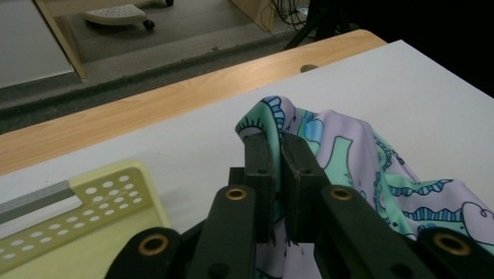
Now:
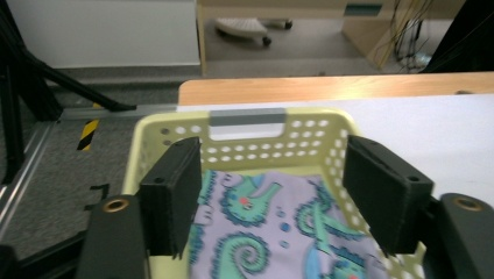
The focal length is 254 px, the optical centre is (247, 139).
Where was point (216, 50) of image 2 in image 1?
[92, 48]
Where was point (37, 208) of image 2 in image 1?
out of view
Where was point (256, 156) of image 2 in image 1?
[69, 229]
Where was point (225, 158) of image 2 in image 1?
[27, 248]
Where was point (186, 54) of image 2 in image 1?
[51, 63]
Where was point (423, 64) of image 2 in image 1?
[305, 18]
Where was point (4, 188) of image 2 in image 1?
out of view
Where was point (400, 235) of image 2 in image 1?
on the gripper
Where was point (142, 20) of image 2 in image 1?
out of view
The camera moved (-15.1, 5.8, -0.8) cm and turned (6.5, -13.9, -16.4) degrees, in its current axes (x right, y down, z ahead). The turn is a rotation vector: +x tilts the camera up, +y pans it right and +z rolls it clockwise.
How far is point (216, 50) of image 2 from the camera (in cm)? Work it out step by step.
Match in image 1: (92, 48)
Lens distortion: small
Without the rotation = (92, 48) rotated by (-6.5, 13.9, 16.4) degrees = (193, 60)
Parallax in x = 193 - 216 = -23 px
Pixels from centre = 193 - 247 = -54 px
Depth = (focal length * move right - pixels from centre * move ahead) / parallax = (254 * (-15.1) - (-54) * (-0.8)) / (-23) = (-3835.4 - 43.2) / (-23) = -3878.6 / (-23) = 168.6 cm
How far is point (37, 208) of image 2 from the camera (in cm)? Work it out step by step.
Match in image 1: out of view, so can't triangulate
Estimated depth: about 88.3 cm
